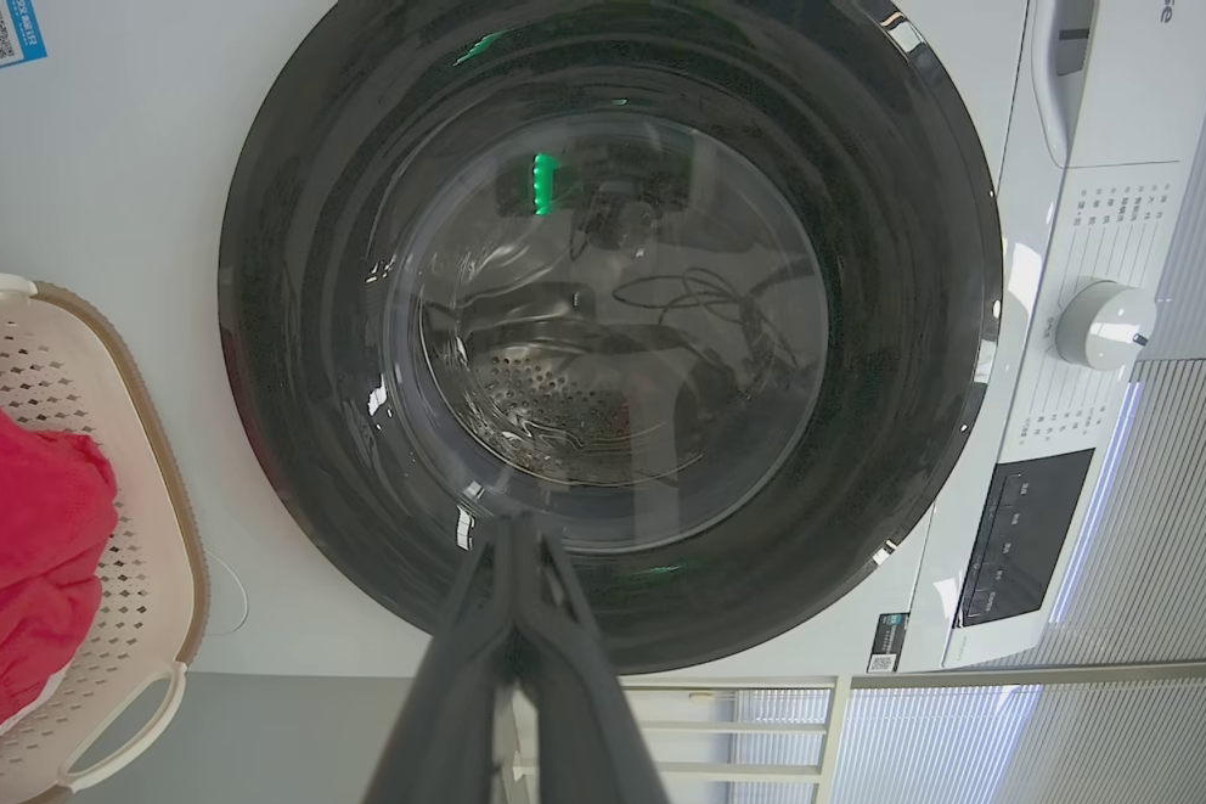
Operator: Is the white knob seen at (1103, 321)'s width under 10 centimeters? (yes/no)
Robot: Yes
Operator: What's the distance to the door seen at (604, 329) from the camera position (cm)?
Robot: Roughly 39.7 centimeters
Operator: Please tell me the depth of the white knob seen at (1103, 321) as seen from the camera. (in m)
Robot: Roughly 0.316 meters
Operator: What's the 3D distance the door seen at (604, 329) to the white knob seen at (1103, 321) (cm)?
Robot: Roughly 28.1 centimeters
